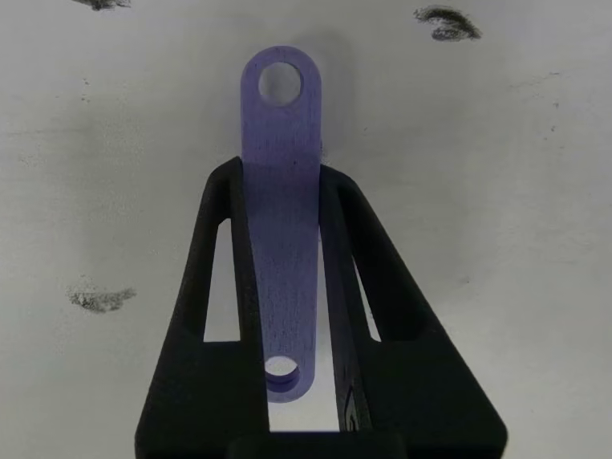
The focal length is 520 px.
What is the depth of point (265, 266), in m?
0.123
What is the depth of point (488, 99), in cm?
13.2
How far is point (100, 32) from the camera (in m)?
0.127
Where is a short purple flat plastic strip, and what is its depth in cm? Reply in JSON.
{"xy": [281, 148], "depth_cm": 11.6}
